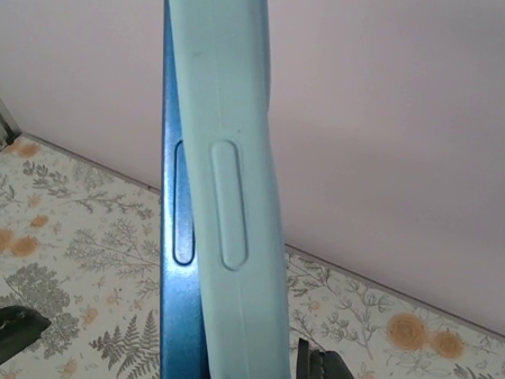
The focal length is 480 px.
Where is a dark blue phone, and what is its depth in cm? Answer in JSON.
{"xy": [178, 273], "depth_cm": 7.0}
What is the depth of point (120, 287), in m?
0.540
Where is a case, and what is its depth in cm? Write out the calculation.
Pixel: (225, 161)
Edge pixels: (193, 207), (278, 201)
Span in pixels = sqrt((278 - 193)^2 + (207 - 201)^2) = 85 px
Real span ≈ 1.2 cm
Depth = focal length * real span / span in pixels = 480 * 1.2 / 85 = 6.8 cm
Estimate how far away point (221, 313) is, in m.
0.067
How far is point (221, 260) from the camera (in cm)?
6.6
